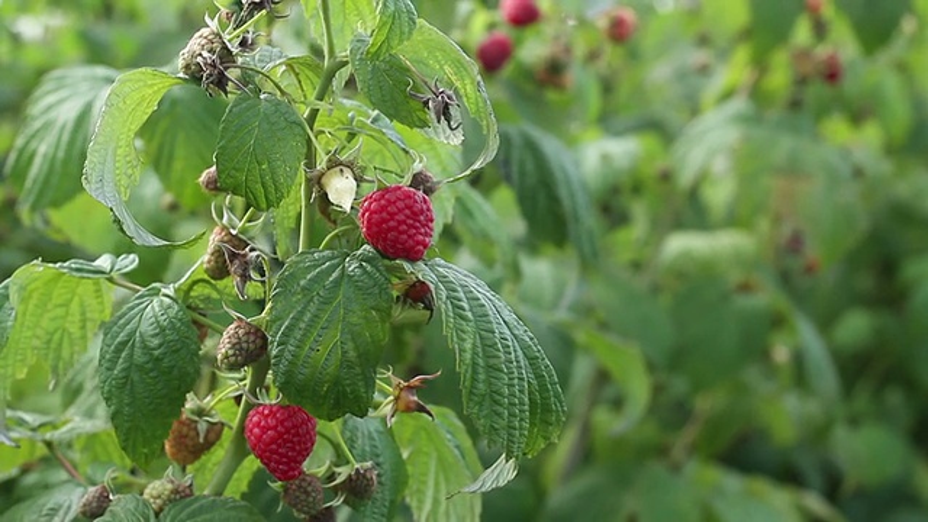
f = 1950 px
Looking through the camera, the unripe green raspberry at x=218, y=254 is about 55.6cm away.
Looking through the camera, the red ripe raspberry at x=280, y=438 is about 54.2cm away.
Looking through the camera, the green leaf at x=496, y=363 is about 53.4cm away.
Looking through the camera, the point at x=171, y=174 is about 75.5cm away.
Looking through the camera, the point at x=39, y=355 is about 60.1cm away.
